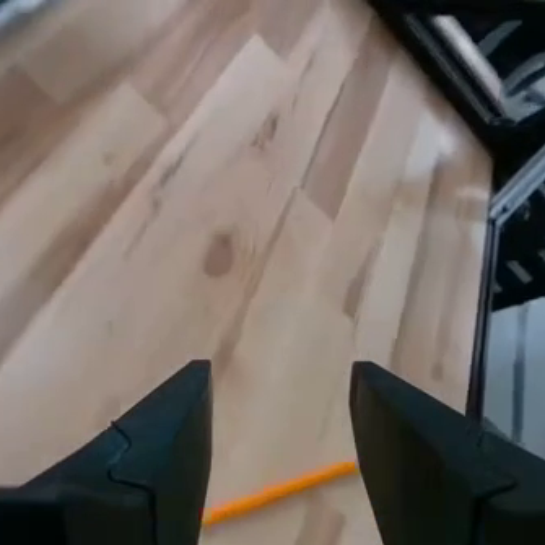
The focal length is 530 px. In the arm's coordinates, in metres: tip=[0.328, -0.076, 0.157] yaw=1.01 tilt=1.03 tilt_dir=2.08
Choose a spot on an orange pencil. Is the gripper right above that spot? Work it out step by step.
Orange pencil: at (239, 506)
Spot straight below the gripper: (31, 484)
Error right in the picture ≈ 0.107 m
Error up in the picture ≈ -0.001 m
Picture right, in the arm's axes = (cos(yaw), sin(yaw)) = (cos(1.01), sin(1.01)) = (0.532, 0.847)
Picture up, in the arm's axes = (-sin(yaw), cos(yaw)) = (-0.847, 0.532)
Move = error right * picture right + error up * picture up = 0.107 * (0.532, 0.847) + (-0.001) * (-0.847, 0.532) = (0.058, 0.090) m
New position = tip + move = (0.328, -0.076) + (0.058, 0.090) = (0.386, 0.014) m
Distance to move = sqrt(0.058^2 + 0.090^2) = 0.107 m
Lined up (within 0.02 m)? 0.107 >= 0.02, so no
